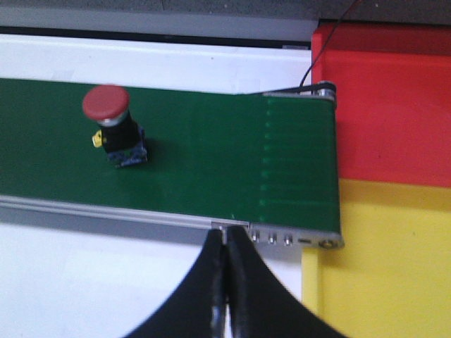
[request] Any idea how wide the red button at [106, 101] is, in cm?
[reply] 4
